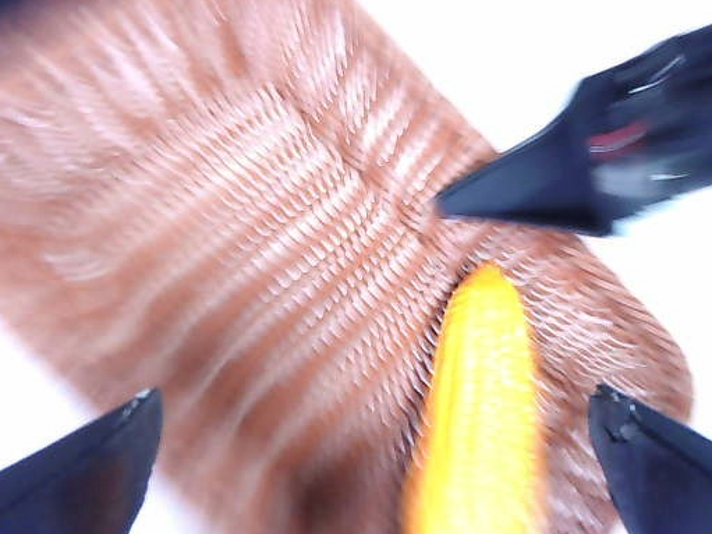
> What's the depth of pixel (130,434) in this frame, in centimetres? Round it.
11cm
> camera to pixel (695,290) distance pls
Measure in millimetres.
390mm
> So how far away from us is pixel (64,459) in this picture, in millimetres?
91mm
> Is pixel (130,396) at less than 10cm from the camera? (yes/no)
No
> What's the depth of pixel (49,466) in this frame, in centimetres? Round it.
9cm
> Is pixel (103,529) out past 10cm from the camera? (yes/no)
No
